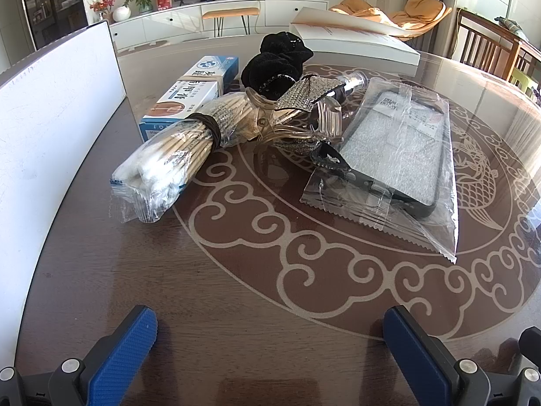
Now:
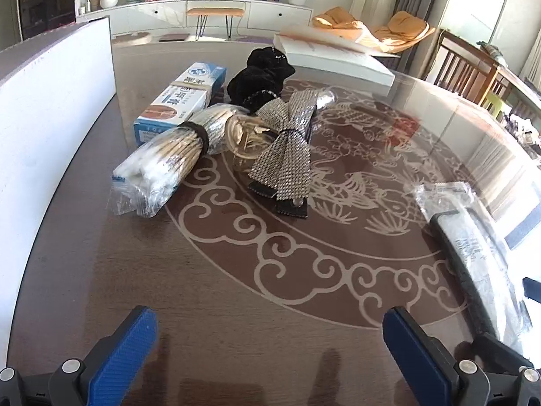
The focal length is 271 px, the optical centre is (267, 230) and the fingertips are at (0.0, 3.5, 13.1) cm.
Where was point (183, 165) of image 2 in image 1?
[189, 161]
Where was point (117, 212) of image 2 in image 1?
[122, 219]
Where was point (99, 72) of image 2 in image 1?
[102, 77]
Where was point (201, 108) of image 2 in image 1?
[212, 99]
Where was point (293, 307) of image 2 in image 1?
[324, 321]
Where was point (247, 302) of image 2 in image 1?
[267, 318]
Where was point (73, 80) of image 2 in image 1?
[70, 88]
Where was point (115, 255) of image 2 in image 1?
[120, 267]
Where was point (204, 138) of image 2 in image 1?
[214, 129]
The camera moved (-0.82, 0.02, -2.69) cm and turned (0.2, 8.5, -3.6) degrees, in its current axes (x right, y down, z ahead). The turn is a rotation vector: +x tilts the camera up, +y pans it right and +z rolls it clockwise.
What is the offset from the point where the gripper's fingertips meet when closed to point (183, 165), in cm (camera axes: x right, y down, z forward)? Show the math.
In image 1: (189, 161)
Lens distortion: small
With the camera's turn undone = (189, 161) rotated by (-0.2, -8.5, 3.6) degrees = (148, 152)
Disparity in x = 148 - 183 = -35 px
Pixels from centre = 148 - 267 = -119 px
Depth = (focal length * move right - pixels from centre * move ahead) / disparity = (271 * (-0.82) - (-119) * (-2.69)) / (-35) = (-222.22 - 320.11) / (-35) = -542.33 / (-35) = 15.5 cm
Right of the camera ~ -5.1 cm
Down from the camera ~ -4.0 cm
From the fingertips = (right, down, depth) - fingertips = (-5.1, -4.0, 15.5) - (0.0, 3.5, 13.1) = (-5.1, -7.5, 2.4) cm
Would the fingertips close on that exact spot? no
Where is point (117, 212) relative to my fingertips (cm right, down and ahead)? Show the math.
In image 1: (122, 219)
Lens distortion: large, but it mostly cancels out here
With the camera's turn undone = (122, 219) rotated by (-0.2, -8.5, 3.6) degrees = (67, 208)
Disparity in x = 67 - 117 = -50 px
Pixels from centre = 67 - 267 = -200 px
Depth = (focal length * move right - pixels from centre * move ahead) / disparity = (271 * (-0.82) - (-200) * (-2.69)) / (-50) = (-222.22 - 538) / (-50) = -760.22 / (-50) = 15.2 cm
Right of the camera ~ -9.5 cm
Down from the camera ~ -1.2 cm
From the fingertips = (right, down, depth) - fingertips = (-9.5, -1.2, 15.2) - (0.0, 3.5, 13.1) = (-9.5, -4.7, 2.1) cm
Would the fingertips close on that exact spot? no
